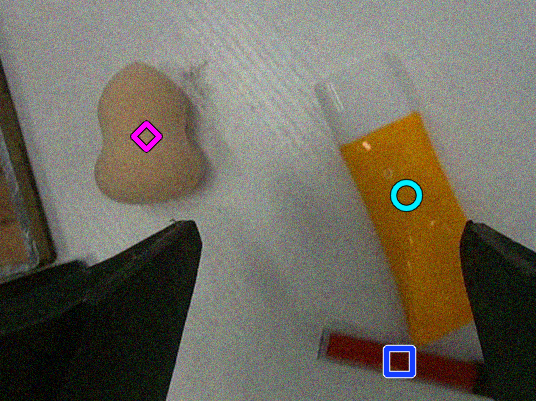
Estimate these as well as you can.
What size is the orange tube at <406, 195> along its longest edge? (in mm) 117
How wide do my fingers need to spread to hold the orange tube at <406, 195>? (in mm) 35
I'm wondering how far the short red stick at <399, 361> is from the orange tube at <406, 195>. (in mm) 71
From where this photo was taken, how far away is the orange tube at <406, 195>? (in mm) 192
